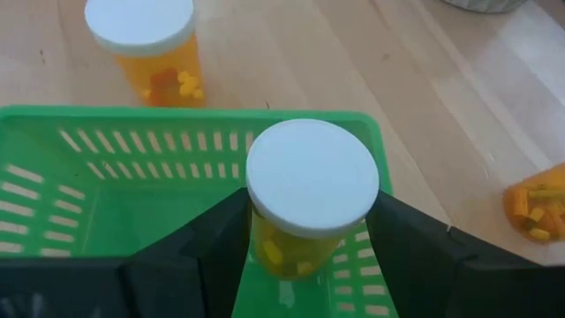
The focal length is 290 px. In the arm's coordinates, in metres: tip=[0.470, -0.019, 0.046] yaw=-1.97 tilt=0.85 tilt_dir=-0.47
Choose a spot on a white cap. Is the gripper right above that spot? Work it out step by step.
White cap: pixel (311, 177)
Spot straight below the gripper: (308, 207)
Offset right in the picture ≈ -0.003 m
Offset up in the picture ≈ 0.002 m
Picture right, in the arm's axes = (cos(yaw), sin(yaw)) = (cos(-1.97), sin(-1.97)) = (-0.389, -0.921)
Picture up, in the arm's axes = (-sin(yaw), cos(yaw)) = (0.921, -0.389)
Move = offset right · picture right + offset up · picture up = -0.003 · (-0.389, -0.921) + 0.002 · (0.921, -0.389) = (0.003, 0.002) m
Target = tip + move = (0.470, -0.019) + (0.003, 0.002) = (0.473, -0.017) m
Distance to move = √(0.003² + 0.002²) = 0.004 m
Lined up (within 0.02 m)? 0.004 < 0.02, so yes
